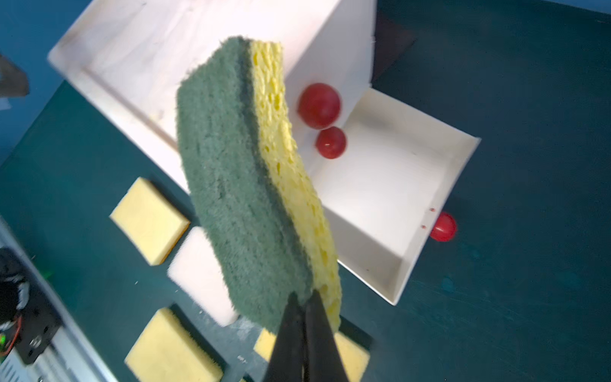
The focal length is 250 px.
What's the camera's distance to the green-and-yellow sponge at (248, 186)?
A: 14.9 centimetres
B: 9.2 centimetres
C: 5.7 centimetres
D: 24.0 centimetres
B
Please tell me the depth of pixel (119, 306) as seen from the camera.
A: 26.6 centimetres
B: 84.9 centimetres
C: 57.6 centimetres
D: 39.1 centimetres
D
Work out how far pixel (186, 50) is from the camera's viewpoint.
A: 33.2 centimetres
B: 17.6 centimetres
B
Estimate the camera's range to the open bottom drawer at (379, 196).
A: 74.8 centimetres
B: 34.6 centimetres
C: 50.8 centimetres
B
